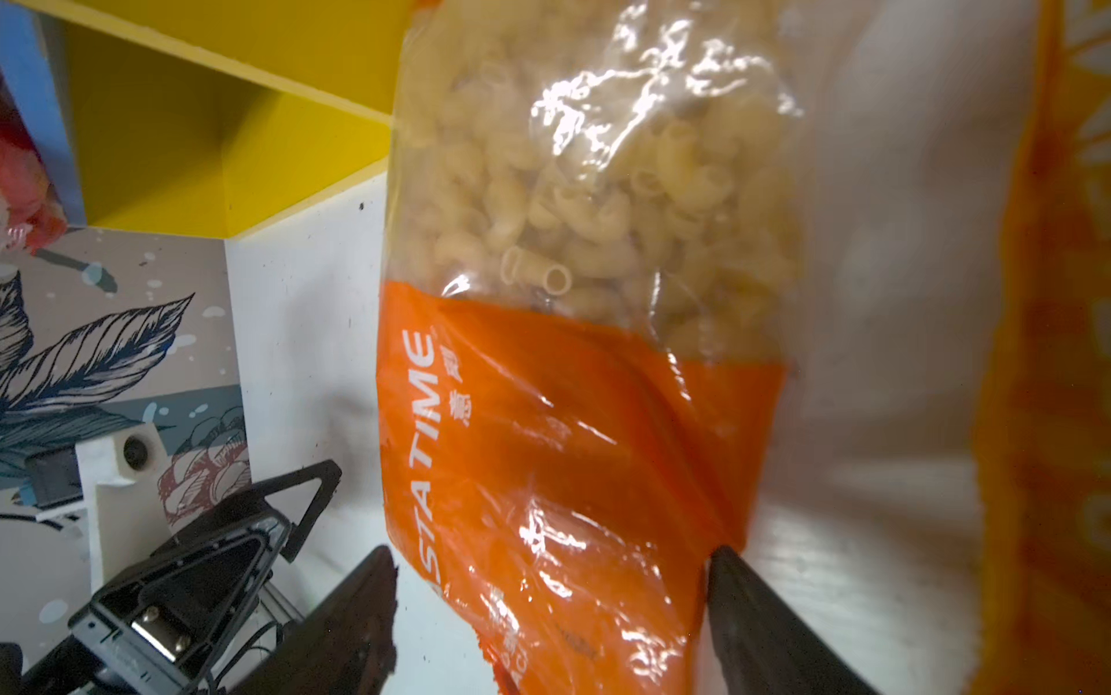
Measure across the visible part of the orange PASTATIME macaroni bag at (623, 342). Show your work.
True size ≈ 13.3 cm
Edges: (381, 318), (785, 358)
Size in pixels = sqrt((785 - 381)^2 + (358 - 318)^2) = 406 px
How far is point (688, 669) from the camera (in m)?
0.09
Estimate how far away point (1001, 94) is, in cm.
7.9
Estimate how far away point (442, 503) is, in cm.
13.0
